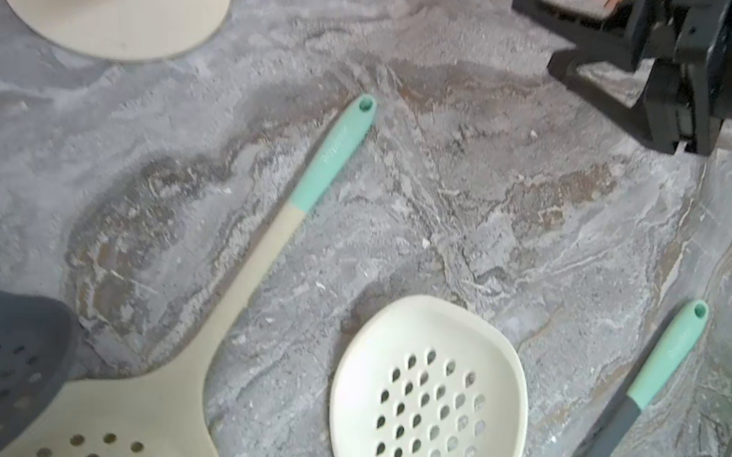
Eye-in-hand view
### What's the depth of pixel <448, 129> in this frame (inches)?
14.3

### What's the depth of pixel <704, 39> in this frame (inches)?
6.7

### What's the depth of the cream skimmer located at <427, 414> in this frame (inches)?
10.0

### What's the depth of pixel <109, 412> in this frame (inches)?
9.6

